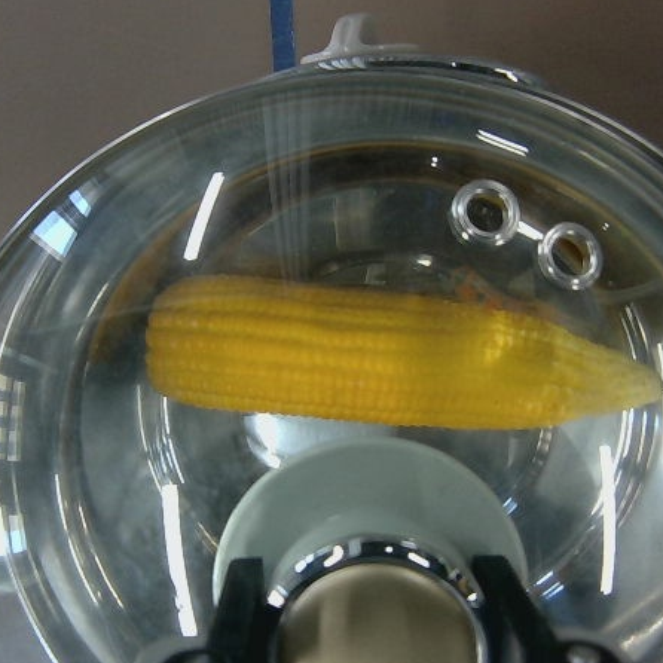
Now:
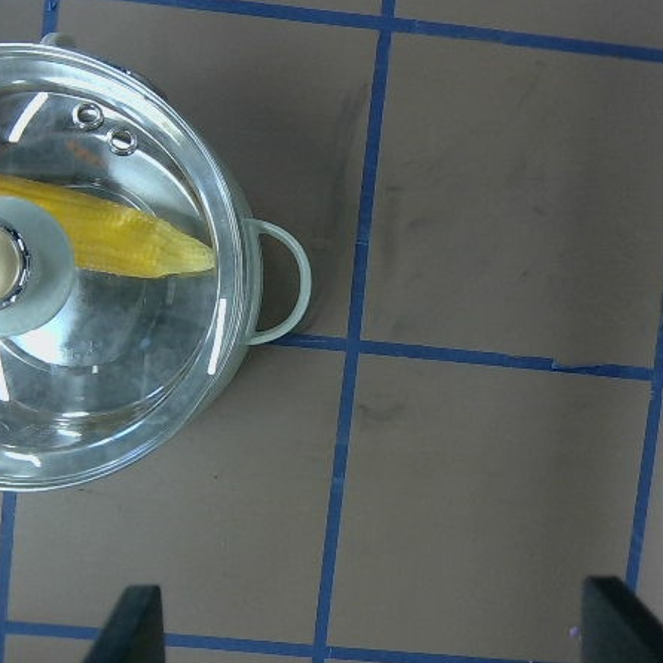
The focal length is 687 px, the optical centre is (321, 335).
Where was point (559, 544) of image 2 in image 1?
out of view
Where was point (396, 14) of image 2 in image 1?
out of view
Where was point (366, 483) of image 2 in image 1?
out of view
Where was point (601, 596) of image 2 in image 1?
on the gripper
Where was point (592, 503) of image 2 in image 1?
out of view
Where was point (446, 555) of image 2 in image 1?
out of view
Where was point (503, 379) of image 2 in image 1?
out of view
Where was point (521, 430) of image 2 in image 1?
out of view
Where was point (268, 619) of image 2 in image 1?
out of view
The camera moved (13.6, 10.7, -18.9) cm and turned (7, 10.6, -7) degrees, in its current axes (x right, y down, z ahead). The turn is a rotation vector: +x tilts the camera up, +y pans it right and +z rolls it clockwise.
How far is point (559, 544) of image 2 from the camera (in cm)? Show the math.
Same point in image 1: out of view, so can't triangulate
Estimated depth ≈ 53.8 cm
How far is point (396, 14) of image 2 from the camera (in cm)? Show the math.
Same point in image 1: out of view, so can't triangulate
Estimated depth ≈ 50.8 cm
